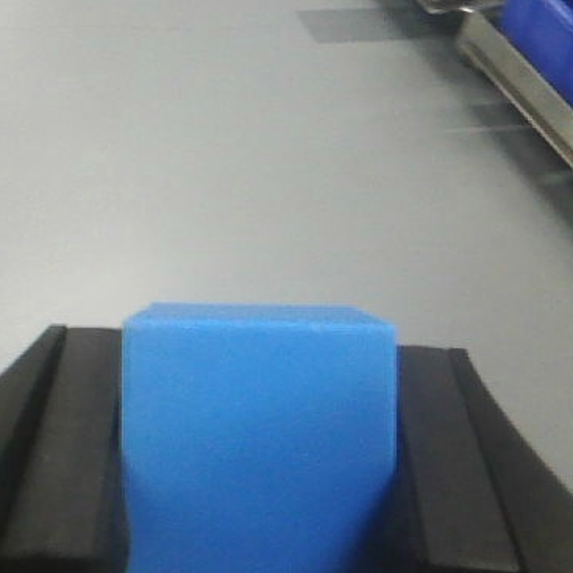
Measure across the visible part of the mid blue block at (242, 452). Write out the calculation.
Physical span ≈ 3.4 cm
Edges: (124, 452), (394, 452)
Span in the image = 394 − 124 = 270 px
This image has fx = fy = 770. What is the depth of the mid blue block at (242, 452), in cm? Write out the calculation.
Depth = focal length × physical span ÷ span in the image = 770 × 3.4 ÷ 270 = 9.7 cm
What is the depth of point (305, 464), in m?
0.097
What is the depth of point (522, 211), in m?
1.781
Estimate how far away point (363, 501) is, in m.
0.098
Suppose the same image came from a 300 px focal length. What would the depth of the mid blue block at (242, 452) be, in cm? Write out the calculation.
Depth = focal length × physical span ÷ span in the image = 300 × 3.4 ÷ 270 = 3.8 cm
